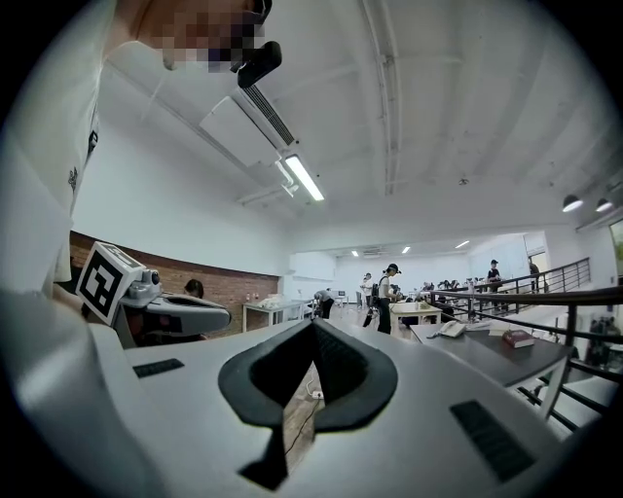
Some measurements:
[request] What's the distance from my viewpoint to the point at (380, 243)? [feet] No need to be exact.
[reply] approximately 11 ft
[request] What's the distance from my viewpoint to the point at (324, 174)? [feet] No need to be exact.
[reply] approximately 10 ft
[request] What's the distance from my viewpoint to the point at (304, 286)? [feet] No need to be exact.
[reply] approximately 17 ft
